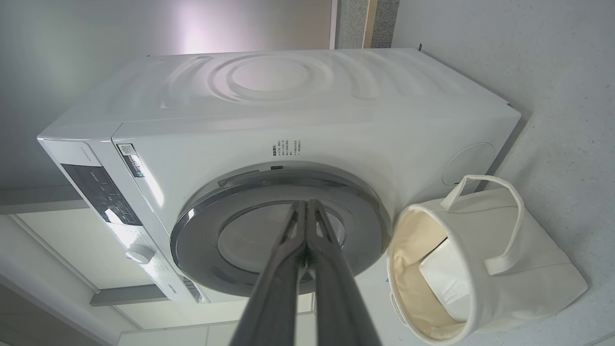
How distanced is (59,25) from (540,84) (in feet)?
5.364

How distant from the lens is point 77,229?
157.7 cm

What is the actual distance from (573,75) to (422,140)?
0.811ft

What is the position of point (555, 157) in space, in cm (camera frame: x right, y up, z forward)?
(42.7, 2.7, 40.1)

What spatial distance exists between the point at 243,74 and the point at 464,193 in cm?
56.6

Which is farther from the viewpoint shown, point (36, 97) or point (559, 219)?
point (36, 97)

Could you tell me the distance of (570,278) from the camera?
355mm

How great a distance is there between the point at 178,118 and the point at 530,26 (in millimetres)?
647

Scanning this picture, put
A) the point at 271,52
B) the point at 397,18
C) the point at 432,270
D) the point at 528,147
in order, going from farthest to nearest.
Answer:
the point at 397,18, the point at 271,52, the point at 432,270, the point at 528,147

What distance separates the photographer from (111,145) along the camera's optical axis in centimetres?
36.5

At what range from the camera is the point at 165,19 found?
1011 millimetres

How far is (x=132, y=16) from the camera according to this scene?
986 mm

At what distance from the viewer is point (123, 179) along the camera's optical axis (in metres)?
0.409

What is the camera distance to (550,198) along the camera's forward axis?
41.6cm

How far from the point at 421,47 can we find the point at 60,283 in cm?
288.0

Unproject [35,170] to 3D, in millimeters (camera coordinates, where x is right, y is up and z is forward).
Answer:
(-1587, 14, 1337)

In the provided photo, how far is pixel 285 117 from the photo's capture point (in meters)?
0.410

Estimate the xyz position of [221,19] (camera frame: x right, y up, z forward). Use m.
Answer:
(-0.380, 0.676, 1.045)

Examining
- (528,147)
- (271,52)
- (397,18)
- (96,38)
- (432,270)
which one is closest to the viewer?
(528,147)

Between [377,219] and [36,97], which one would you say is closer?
[377,219]

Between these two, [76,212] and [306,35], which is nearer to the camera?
[306,35]

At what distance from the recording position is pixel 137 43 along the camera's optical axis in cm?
104.8

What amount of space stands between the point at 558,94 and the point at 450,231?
29.5 cm
